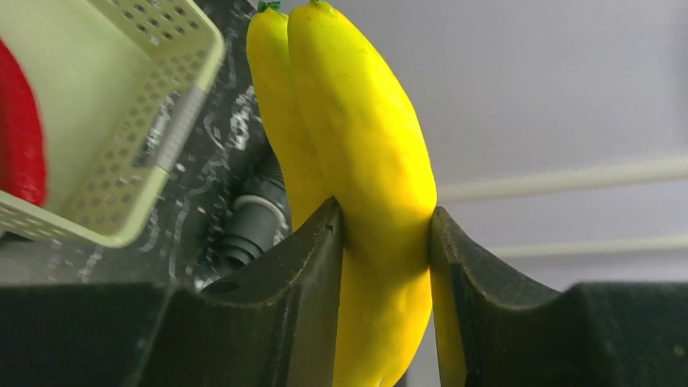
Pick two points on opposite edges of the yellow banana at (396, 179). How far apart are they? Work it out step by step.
True size ≈ 3.2 cm
Endpoints: (331, 189), (432, 175)
Apparent size = √((432 - 331)² + (189 - 175)²) = 102 px
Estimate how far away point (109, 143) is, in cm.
32.8
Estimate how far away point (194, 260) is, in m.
0.40
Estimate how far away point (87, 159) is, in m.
0.32
